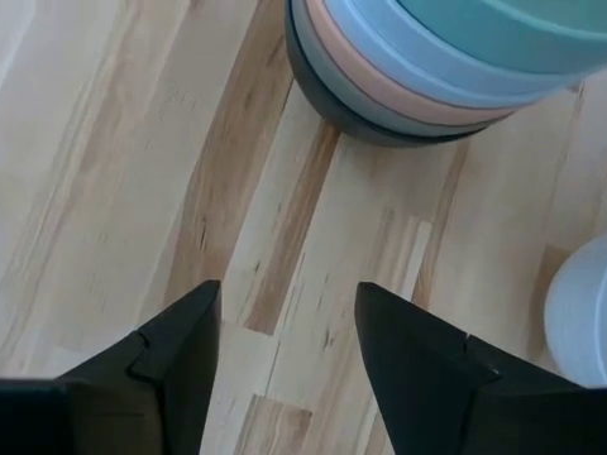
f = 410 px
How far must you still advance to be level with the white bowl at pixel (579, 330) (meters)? 0.114
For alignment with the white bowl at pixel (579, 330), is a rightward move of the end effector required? Yes.
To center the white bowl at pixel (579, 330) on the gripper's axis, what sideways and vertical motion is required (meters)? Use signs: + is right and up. [0.184, -0.085]
